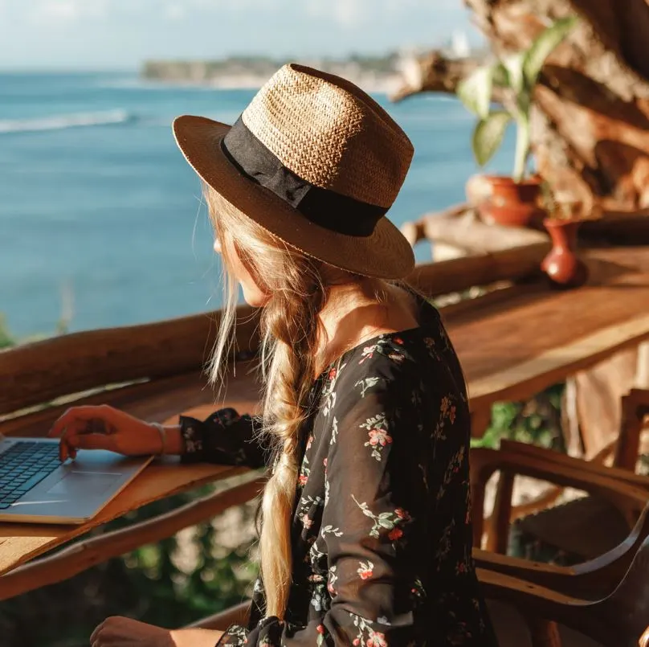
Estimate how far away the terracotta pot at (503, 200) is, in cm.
406.6
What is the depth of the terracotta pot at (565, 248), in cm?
298.0
